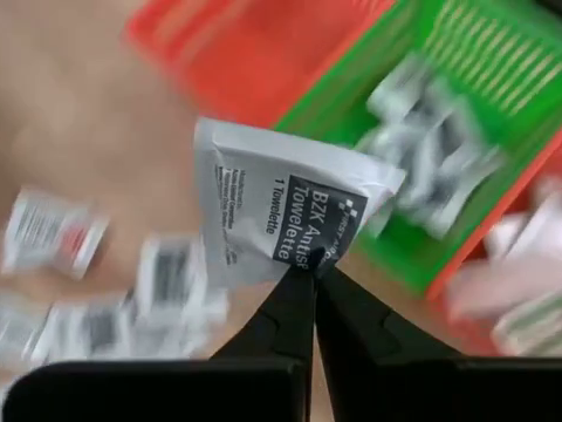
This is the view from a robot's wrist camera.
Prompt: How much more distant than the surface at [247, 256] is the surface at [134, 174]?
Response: 0.147 metres

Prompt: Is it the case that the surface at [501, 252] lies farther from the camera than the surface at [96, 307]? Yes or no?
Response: no

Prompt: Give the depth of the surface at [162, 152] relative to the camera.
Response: 0.263 metres

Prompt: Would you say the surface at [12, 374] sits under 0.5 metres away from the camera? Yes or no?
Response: yes

